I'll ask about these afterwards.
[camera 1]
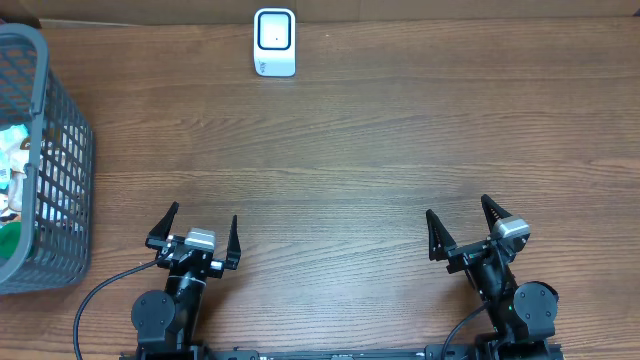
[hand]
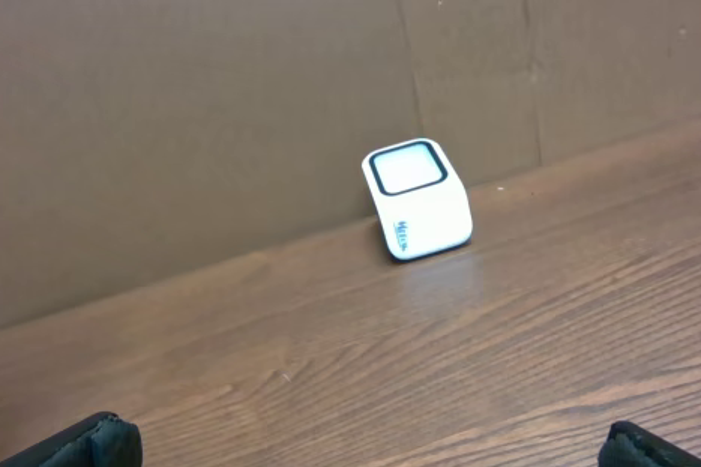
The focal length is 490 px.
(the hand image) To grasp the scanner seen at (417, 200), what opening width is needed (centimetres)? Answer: Just about 9.1 centimeters.
